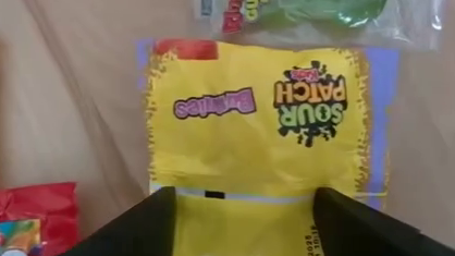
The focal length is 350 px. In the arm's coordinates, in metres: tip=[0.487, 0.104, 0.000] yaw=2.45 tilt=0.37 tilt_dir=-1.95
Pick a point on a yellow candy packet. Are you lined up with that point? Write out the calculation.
Yellow candy packet: pixel (268, 117)
Spot straight below the gripper: (247, 197)
Offset right in the image ≈ 0.006 m
Offset up in the image ≈ 0.024 m
Image right, in the arm's axes = (cos(yaw), sin(yaw)) = (cos(2.45), sin(2.45)) = (-0.770, 0.638)
Image up, in the arm's axes = (-sin(yaw), cos(yaw)) = (-0.638, -0.770)
Move = offset right × image right + offset up × image up = 0.006 × (-0.770, 0.638) + 0.024 × (-0.638, -0.770) = (-0.020, -0.015) m
Goal = tip + move = (0.487, 0.104) + (-0.020, -0.015) = (0.467, 0.089) m
Length of the move = √((-0.020)² + (-0.015)²) = 0.025 m
Lined up (within 0.02 m)? 0.025 ≥ 0.02, so no
